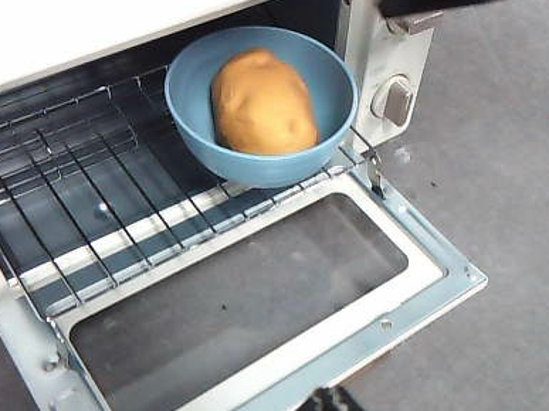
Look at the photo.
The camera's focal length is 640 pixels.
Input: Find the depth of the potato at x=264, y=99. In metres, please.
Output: 0.393 metres
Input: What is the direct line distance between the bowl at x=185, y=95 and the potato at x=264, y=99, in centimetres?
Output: 5.7 centimetres
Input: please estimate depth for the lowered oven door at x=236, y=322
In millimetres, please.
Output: 466 millimetres
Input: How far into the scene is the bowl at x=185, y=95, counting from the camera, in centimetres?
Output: 41.4 centimetres
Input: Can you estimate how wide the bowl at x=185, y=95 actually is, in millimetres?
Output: 116 millimetres
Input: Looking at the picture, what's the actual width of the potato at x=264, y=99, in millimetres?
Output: 60 millimetres
